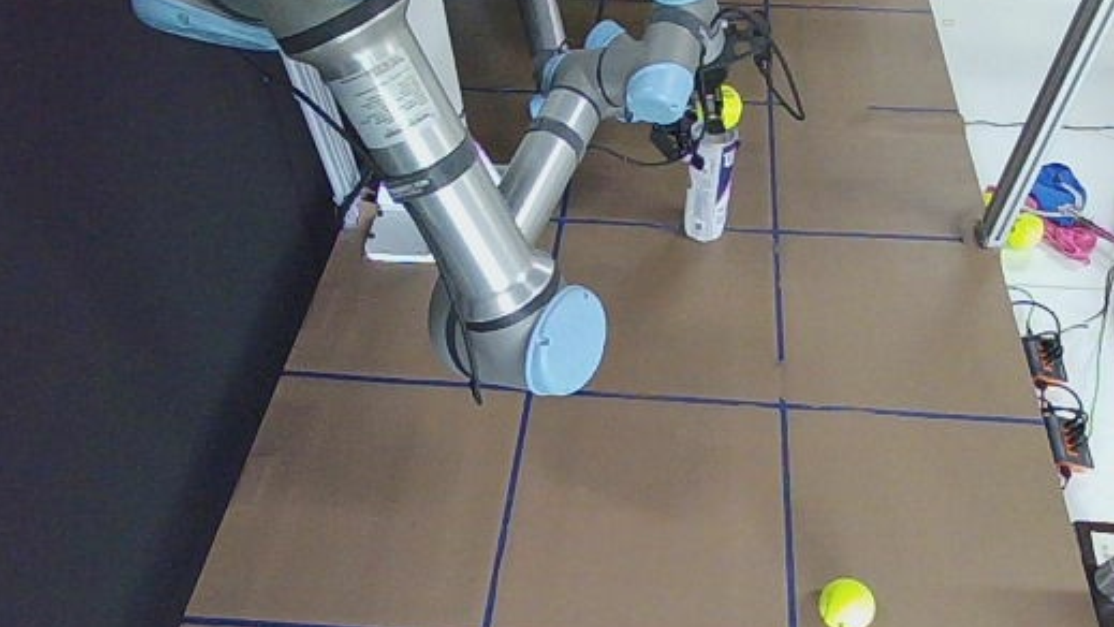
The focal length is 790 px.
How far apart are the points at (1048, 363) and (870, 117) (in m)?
0.65
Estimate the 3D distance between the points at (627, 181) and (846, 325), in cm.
52.7
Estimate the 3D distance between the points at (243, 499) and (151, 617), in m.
0.21
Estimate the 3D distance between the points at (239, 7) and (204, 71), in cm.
58.3
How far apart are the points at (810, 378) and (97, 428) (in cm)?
98.6
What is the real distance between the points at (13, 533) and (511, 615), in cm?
55.4
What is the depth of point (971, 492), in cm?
114.6
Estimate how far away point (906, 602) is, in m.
1.05
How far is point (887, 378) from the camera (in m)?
1.27
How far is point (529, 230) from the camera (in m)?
0.97
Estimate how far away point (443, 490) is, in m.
1.15
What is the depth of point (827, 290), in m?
1.38
